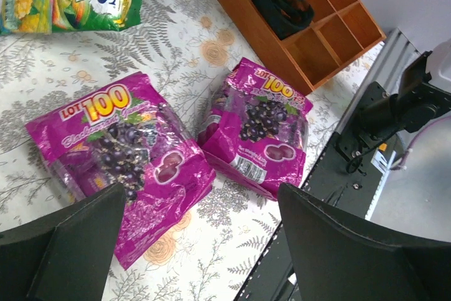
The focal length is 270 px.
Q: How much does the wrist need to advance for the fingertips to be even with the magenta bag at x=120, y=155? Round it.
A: Roughly 9 cm.
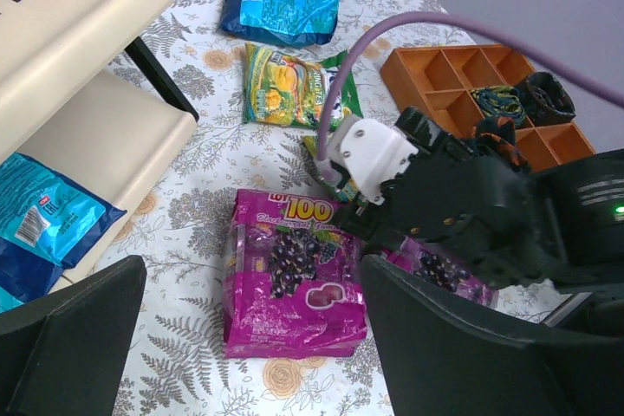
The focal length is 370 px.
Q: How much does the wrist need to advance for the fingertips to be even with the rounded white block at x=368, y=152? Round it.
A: Roughly 15 cm.
